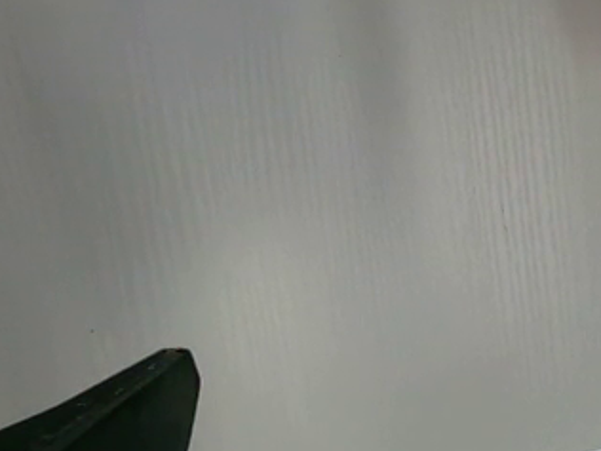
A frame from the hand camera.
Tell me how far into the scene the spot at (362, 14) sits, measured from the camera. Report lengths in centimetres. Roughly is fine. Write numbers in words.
Thirty-two centimetres
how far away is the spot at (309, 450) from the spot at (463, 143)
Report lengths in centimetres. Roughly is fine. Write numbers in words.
Sixteen centimetres
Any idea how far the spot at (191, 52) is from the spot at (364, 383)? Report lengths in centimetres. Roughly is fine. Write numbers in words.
Seventeen centimetres
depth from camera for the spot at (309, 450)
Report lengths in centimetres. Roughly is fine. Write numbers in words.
Thirty-five centimetres
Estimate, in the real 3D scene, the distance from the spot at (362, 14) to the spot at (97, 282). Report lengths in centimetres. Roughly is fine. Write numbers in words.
Sixteen centimetres
